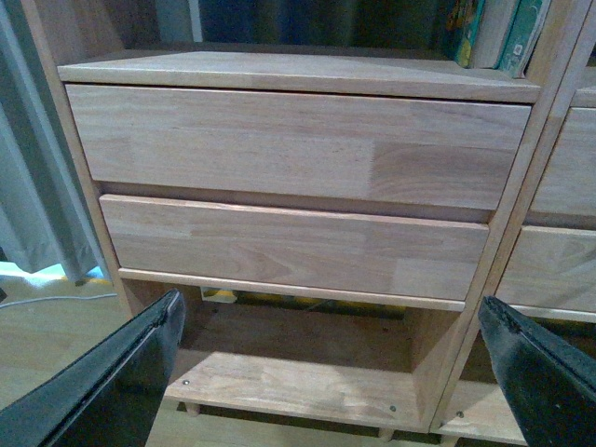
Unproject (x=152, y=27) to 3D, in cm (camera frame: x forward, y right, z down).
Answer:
(65.6, -25.9, -35.8)

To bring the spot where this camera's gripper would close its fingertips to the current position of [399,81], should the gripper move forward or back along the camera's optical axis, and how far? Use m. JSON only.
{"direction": "forward", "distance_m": 0.301}

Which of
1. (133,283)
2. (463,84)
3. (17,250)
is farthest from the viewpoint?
(17,250)

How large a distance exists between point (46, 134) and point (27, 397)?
1.091 metres

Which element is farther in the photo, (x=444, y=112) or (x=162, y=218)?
(x=162, y=218)

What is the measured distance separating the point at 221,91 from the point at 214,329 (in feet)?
2.299

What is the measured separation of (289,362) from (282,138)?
0.610 metres

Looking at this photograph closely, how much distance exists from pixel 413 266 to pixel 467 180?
0.144 meters

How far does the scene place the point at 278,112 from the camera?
0.433 metres

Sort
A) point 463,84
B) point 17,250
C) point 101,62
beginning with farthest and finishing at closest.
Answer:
1. point 17,250
2. point 101,62
3. point 463,84

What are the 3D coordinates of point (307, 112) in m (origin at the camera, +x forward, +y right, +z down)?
(0.429, 0.011, -0.134)

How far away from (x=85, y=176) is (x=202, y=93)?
226 millimetres

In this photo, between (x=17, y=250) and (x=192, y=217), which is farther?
(x=17, y=250)

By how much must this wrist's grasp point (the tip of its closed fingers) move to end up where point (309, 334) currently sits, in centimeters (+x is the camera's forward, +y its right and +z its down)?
(86.3, 2.2, 25.5)

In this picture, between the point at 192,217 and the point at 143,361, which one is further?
the point at 192,217

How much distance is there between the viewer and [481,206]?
1.534 ft

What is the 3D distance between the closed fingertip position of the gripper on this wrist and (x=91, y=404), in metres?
0.059

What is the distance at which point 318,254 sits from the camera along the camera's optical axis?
539 mm

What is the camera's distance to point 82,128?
482 millimetres

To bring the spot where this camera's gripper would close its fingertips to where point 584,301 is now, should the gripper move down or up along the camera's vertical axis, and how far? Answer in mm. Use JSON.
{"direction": "down", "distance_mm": 84}

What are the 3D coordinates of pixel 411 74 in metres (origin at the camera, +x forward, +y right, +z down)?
(0.431, 0.132, -0.179)

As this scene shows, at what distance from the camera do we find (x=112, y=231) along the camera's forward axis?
56.8 centimetres

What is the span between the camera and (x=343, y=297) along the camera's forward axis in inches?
22.63

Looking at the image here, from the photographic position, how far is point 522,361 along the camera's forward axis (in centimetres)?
8.4

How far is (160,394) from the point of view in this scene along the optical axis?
8.9 centimetres

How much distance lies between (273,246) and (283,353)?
18.19 inches

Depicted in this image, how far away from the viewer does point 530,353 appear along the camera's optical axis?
81 millimetres
